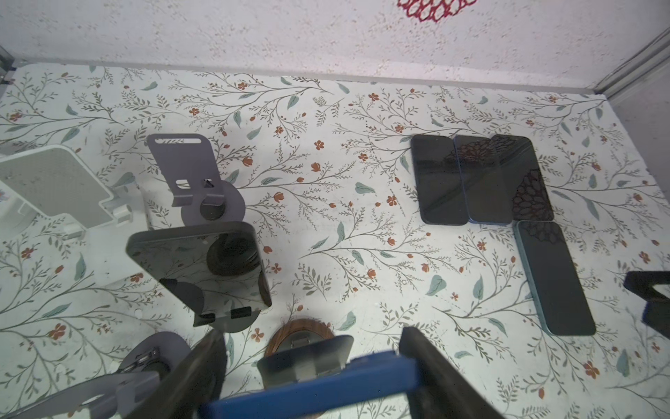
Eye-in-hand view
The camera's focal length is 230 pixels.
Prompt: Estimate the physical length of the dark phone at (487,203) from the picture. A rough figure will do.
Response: End to end, the dark phone at (487,203) spans about 0.14 metres.

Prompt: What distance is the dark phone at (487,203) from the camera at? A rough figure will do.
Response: The distance between the camera and the dark phone at (487,203) comes out to 0.35 metres.

